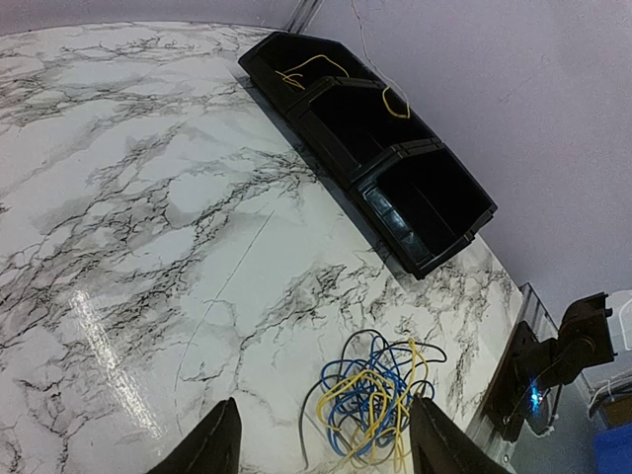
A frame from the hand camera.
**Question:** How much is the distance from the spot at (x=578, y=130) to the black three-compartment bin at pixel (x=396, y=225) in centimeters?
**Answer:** 36.8

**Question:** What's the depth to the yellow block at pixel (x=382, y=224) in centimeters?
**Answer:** not in this picture

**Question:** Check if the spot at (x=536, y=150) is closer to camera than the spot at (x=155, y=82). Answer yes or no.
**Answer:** no

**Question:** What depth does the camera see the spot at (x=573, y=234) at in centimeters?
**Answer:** 45.3

